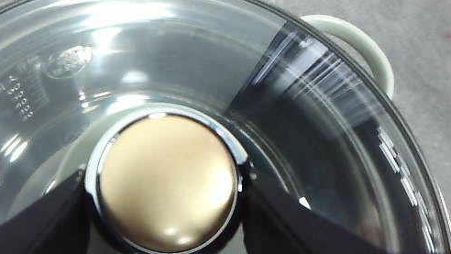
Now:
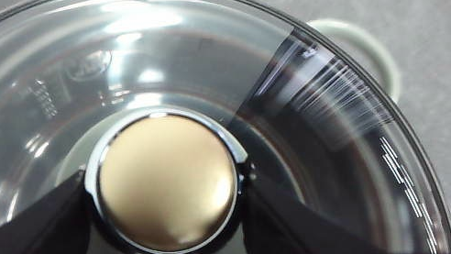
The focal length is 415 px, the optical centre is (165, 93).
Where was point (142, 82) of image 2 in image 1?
[126, 82]
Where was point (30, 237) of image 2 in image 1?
on the gripper
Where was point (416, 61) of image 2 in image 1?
[407, 65]
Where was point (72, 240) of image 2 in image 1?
on the gripper
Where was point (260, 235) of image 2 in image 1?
on the gripper
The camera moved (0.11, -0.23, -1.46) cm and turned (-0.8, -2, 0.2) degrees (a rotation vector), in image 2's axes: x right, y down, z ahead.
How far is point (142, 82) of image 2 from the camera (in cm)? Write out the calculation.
Same point in image 1: (126, 82)
Lens distortion: small
With the camera's turn undone = (126, 82) rotated by (0.8, 2, -0.2) degrees = (141, 76)
Shift in y = 76 - 82 = -6 px, too small to triangulate
Depth: about 21.7 cm
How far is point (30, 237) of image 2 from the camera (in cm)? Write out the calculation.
Same point in image 1: it moves with the camera, so can't triangulate
Depth: about 8.6 cm
